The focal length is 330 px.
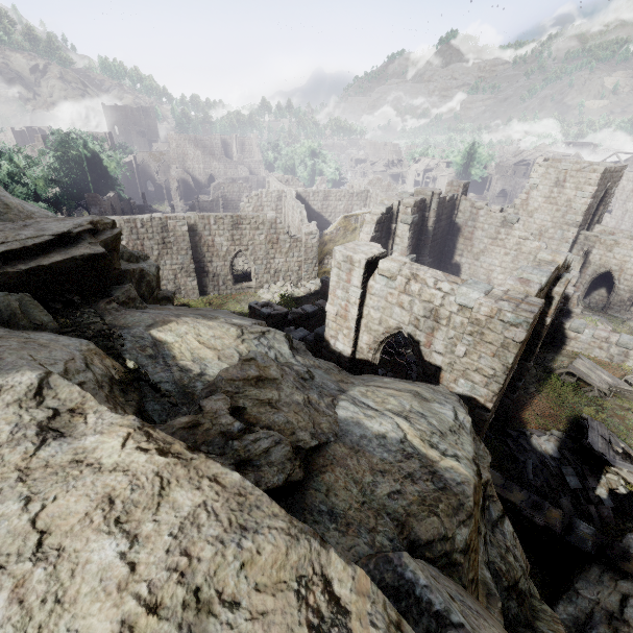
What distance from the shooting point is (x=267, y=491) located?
373cm

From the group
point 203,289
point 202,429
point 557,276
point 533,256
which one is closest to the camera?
point 202,429

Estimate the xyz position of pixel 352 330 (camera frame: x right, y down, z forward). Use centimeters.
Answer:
(126, 48, 1152)

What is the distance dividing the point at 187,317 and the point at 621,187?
6415 cm

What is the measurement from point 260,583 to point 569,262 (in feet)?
53.9

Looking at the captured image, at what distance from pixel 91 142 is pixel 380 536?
178ft

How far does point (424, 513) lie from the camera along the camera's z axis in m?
3.95

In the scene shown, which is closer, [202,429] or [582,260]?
[202,429]

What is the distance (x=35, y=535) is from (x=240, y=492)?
1019 millimetres

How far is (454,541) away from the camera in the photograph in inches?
149

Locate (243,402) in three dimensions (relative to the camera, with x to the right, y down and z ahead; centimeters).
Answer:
(-99, 116, 447)

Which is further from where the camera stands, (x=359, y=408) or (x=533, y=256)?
(x=533, y=256)

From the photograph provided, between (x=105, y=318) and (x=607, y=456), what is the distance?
15887mm

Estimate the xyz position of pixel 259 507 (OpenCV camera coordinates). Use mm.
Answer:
(-347, 1154, 1991)

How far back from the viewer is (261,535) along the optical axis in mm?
1812

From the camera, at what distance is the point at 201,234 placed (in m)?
25.4

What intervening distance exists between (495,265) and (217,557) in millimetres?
28743

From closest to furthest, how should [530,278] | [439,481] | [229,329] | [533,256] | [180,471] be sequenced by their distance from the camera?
[180,471] → [439,481] → [229,329] → [530,278] → [533,256]

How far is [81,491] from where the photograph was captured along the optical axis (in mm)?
1865

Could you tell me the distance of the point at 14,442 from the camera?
210cm

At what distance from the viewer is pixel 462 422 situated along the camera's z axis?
570 cm

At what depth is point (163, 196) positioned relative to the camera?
77.2 meters

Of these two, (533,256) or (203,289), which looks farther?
(203,289)
